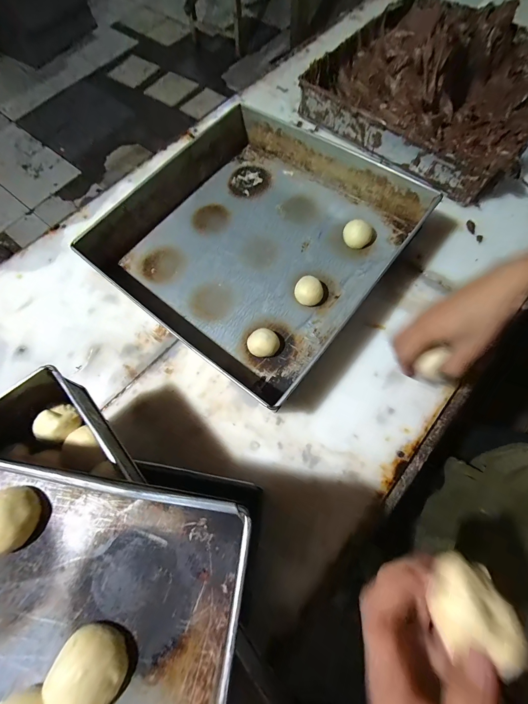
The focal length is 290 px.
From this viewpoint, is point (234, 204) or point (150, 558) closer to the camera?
point (150, 558)

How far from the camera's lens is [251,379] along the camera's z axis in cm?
43.8

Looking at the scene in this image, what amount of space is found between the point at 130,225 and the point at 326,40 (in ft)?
2.512

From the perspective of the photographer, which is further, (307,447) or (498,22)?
(498,22)

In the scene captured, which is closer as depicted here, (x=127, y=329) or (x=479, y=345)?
(x=479, y=345)

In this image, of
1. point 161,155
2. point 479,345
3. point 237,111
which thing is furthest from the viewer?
point 161,155

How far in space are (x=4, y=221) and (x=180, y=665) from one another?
2.715 meters

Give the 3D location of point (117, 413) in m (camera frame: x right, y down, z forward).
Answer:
(-0.211, 0.088, 0.426)

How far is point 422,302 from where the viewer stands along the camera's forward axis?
469 mm

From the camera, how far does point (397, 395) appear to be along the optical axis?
16.46 inches

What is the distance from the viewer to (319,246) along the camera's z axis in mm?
515

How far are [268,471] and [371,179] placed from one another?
19.43 inches

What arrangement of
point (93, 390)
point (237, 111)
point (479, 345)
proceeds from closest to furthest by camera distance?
point (479, 345) → point (93, 390) → point (237, 111)

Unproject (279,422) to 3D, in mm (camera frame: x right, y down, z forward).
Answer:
(22, 99, 417)

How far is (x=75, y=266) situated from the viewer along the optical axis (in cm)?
53.0

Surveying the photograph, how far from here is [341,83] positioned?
64.8cm

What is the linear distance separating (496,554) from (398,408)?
17.7 centimetres

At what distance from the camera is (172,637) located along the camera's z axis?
0.723 feet

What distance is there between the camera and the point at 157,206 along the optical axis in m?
0.538

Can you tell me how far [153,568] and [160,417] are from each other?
21.5 centimetres

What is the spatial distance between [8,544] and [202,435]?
0.220 metres

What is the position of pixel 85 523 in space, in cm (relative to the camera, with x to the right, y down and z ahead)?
(-15.1, 14.5, 25.0)

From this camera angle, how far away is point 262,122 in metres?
0.562
